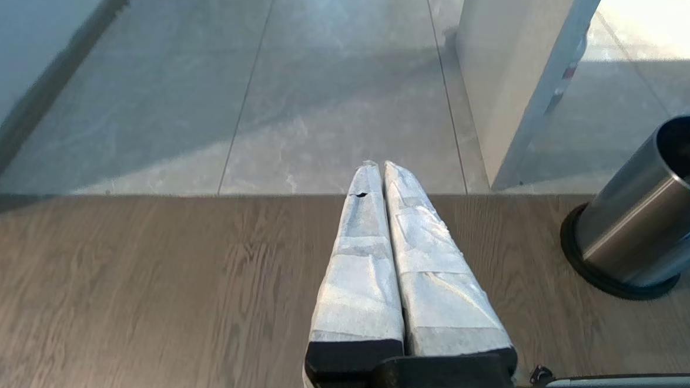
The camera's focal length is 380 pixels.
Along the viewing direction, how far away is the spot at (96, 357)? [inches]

28.1 in

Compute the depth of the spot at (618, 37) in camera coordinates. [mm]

1289 mm

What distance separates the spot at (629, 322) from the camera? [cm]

72.3 cm

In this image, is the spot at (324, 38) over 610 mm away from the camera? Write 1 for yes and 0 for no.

1

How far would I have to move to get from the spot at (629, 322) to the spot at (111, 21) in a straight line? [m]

1.826 m

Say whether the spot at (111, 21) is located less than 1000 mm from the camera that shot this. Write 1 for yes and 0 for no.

0

